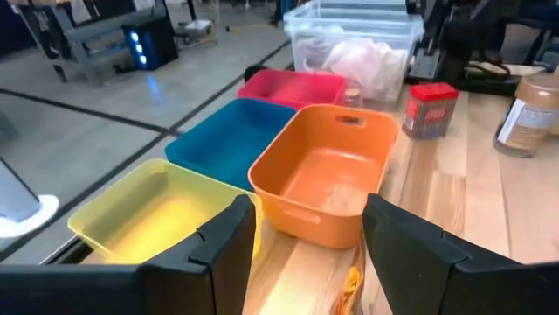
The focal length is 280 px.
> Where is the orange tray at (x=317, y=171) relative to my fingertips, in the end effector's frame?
right 4.3 cm, down 11.0 cm and forward 31.1 cm
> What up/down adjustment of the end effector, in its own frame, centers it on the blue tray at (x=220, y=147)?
down 9.1 cm
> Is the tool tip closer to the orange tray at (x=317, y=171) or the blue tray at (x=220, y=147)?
orange tray
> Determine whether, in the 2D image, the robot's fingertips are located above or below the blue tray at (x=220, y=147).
below
